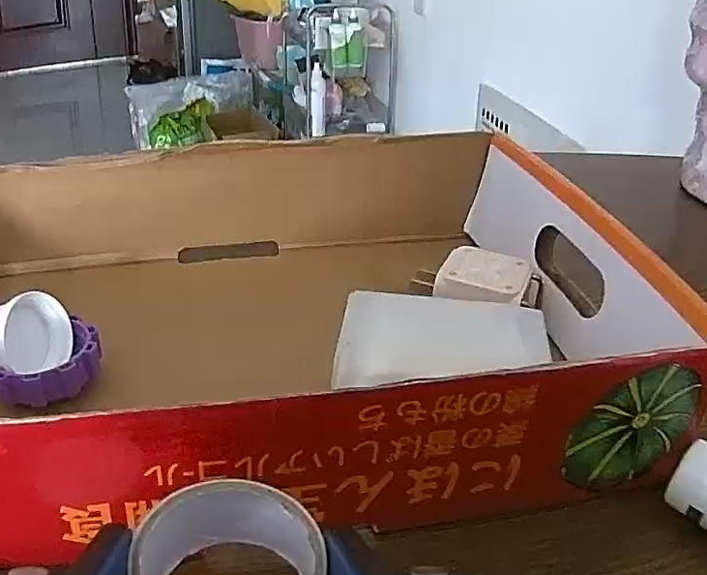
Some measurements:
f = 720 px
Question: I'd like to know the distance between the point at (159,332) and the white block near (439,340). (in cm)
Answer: The distance of the point at (159,332) from the white block near (439,340) is about 15 cm.

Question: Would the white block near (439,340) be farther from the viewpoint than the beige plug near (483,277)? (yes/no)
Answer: No

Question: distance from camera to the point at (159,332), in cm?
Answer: Along the camera's viewing axis, the point at (159,332) is 35 cm out.

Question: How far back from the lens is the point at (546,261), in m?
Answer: The point at (546,261) lies at roughly 0.38 m from the camera.

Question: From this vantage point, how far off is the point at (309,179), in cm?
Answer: From the lens, the point at (309,179) is about 42 cm away.

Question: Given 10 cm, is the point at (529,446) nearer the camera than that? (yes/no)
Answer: No

